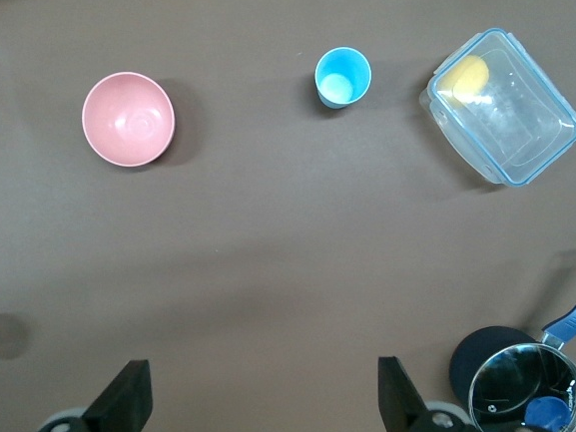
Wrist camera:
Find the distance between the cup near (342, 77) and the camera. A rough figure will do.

Roughly 59 cm.

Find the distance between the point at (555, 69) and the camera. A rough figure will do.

Roughly 60 cm.

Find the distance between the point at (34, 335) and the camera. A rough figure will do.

Roughly 64 cm.

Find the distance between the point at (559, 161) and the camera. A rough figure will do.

Roughly 61 cm.

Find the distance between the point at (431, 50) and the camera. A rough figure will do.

Roughly 60 cm.

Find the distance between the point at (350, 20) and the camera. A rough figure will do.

Roughly 60 cm.

